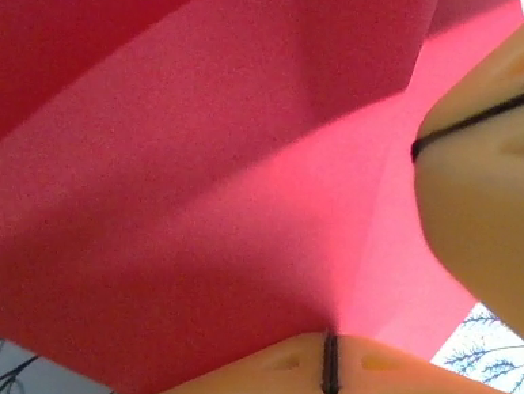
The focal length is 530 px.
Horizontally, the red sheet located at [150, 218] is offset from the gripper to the left.
